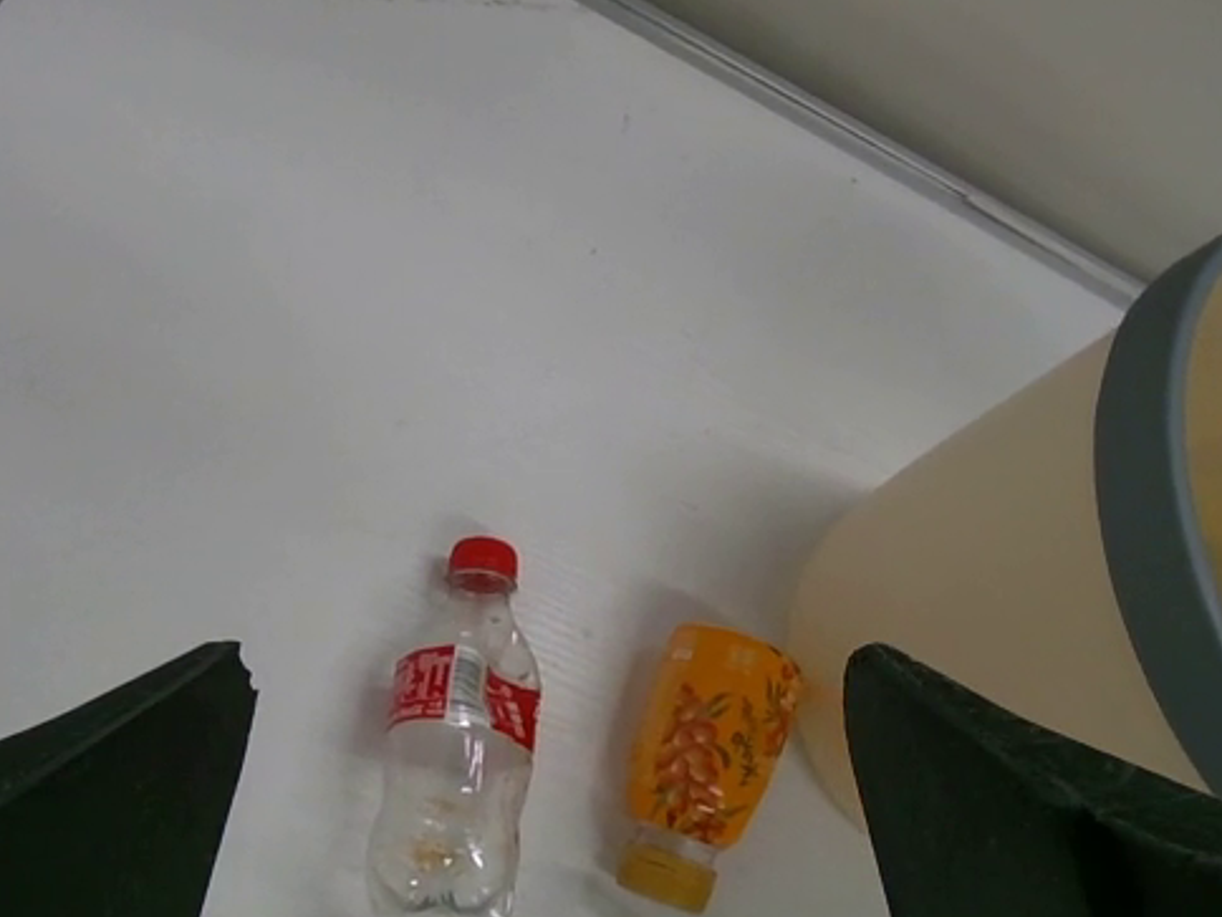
For someone opposite the camera, to bring the bottle at column 460, row 741 closer to the yellow cap at column 657, row 875, should I say move it to your right or left? -> Left
If the bottle at column 460, row 741 were nudged slightly to the right from the camera's view, would the bottle at column 460, row 741 and the yellow cap at column 657, row 875 end up closer together or further apart? -> Closer together
